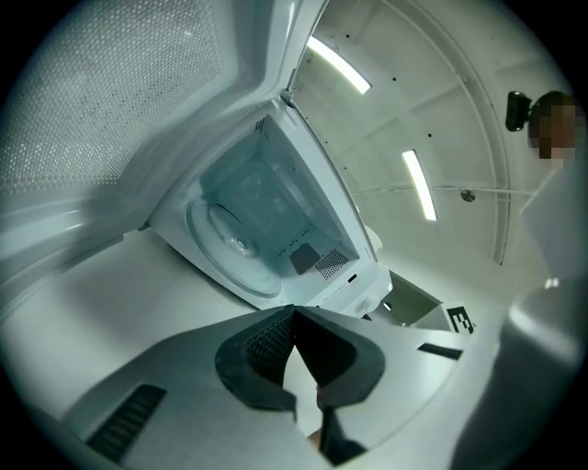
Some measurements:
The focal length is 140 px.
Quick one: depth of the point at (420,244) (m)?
Roughly 2.385 meters.
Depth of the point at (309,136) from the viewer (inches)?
Around 6.0 inches.
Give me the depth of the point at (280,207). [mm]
Roughly 432 millimeters from the viewpoint.
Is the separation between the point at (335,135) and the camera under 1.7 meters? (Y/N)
N
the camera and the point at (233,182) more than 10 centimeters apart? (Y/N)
Y
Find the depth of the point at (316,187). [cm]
The point at (316,187) sits about 19.7 centimeters away.
